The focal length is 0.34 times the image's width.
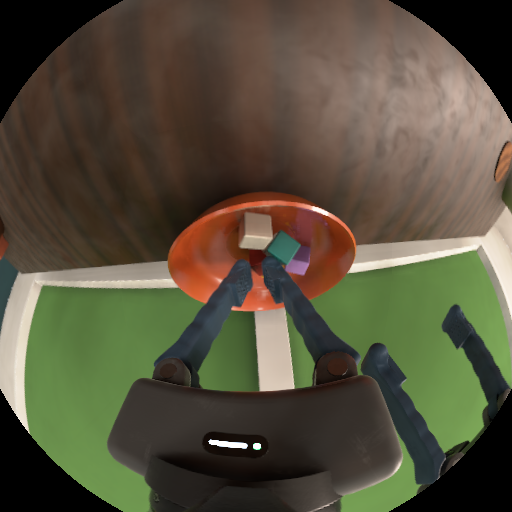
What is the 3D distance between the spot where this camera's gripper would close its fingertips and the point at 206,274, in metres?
0.068

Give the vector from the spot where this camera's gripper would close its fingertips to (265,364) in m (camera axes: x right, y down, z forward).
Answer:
(0.012, 0.142, 0.043)

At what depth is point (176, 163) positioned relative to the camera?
113 millimetres

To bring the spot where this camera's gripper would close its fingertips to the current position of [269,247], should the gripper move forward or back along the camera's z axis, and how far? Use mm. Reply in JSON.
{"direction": "back", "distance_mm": 26}

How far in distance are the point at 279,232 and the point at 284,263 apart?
0.028 metres

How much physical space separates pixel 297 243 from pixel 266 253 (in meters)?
0.030

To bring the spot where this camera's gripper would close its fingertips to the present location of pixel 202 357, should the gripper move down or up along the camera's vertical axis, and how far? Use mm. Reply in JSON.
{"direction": "down", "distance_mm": 46}

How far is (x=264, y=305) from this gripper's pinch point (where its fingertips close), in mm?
80

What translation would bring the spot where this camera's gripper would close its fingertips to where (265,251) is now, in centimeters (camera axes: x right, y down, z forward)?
(0.7, -2.0, -1.8)

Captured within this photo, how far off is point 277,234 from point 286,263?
1.06 inches

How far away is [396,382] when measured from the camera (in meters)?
0.065

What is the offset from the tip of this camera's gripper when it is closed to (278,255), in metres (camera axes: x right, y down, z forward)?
(0.018, -0.017, -0.025)

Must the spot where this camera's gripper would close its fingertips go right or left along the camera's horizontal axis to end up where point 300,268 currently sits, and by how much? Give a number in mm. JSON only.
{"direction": "right", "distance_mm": 46}

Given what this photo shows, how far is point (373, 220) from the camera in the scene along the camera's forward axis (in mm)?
174

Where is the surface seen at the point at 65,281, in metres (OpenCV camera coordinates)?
(-0.628, 0.084, 0.317)

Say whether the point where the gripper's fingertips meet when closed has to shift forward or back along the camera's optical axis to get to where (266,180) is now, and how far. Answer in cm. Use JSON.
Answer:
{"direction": "back", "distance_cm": 4.2}

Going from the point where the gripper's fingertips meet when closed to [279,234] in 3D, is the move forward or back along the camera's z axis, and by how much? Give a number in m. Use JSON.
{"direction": "back", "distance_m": 0.024}

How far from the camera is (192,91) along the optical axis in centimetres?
7.0

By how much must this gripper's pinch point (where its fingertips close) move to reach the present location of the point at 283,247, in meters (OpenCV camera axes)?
(0.023, -0.024, -0.024)

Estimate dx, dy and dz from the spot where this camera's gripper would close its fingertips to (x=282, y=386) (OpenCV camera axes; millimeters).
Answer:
(36, 170, 21)
